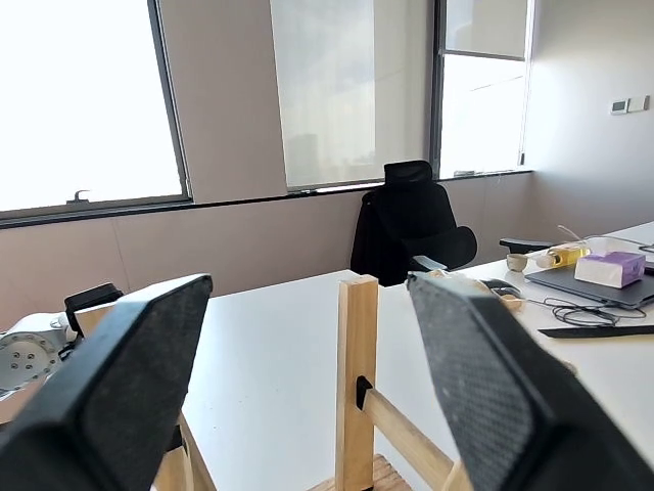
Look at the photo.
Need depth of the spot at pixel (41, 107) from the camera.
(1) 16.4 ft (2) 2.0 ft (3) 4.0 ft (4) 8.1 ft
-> 3
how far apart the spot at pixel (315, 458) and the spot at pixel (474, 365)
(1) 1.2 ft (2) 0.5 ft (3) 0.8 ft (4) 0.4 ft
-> 1
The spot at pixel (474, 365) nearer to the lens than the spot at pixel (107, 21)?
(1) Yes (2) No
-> 1
